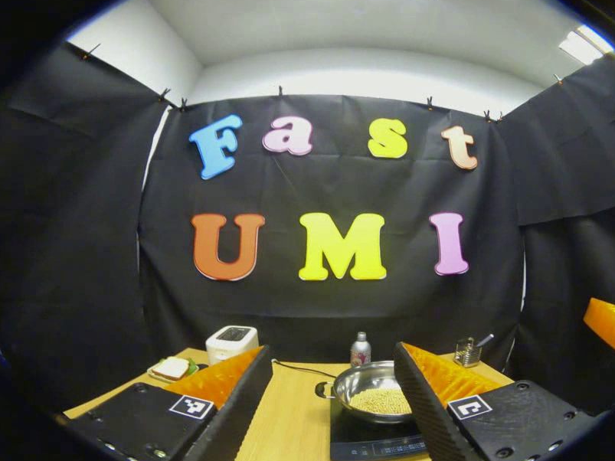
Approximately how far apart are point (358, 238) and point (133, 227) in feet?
3.271

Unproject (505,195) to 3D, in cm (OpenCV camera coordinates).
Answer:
(96.3, -21.9, 91.4)

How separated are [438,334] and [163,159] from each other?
5.164ft

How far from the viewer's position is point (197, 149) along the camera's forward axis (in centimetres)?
105.5

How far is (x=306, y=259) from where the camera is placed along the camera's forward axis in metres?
0.956

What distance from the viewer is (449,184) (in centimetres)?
97.2

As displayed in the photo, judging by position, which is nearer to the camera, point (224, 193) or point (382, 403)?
point (382, 403)

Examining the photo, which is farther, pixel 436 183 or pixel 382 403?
pixel 436 183

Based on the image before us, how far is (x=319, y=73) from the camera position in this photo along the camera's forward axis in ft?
4.296

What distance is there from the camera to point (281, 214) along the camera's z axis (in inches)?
39.03

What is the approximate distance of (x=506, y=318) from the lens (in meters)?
0.770

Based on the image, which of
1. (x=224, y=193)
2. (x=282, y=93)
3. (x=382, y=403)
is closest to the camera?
(x=382, y=403)

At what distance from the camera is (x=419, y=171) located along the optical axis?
999mm

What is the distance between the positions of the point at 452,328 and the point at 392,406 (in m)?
0.544

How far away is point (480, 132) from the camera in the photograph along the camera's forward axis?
1.014m

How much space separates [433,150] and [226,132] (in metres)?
1.004

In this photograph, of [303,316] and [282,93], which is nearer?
[303,316]

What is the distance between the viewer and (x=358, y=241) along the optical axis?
96.1 cm

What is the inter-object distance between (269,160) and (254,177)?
0.106 m

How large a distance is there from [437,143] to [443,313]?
0.915 metres

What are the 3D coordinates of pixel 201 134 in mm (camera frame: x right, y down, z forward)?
(-552, -552, 1075)

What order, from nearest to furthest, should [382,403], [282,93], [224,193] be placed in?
[382,403], [224,193], [282,93]

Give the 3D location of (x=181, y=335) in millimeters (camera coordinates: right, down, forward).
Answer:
(-569, 495, 876)
